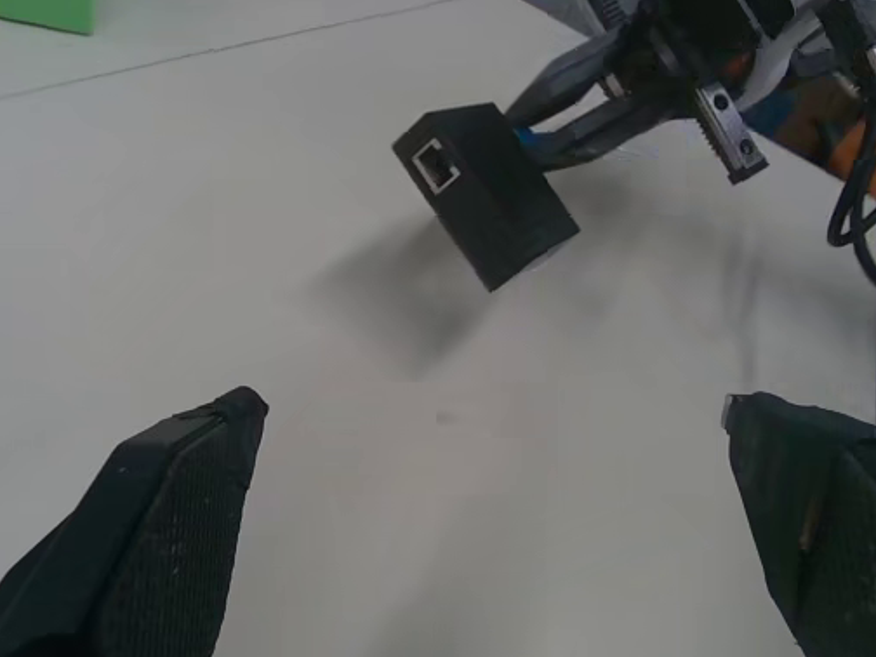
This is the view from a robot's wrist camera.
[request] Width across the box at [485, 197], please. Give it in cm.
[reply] It's about 5.7 centimetres across.
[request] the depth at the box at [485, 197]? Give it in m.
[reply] Roughly 0.219 metres.
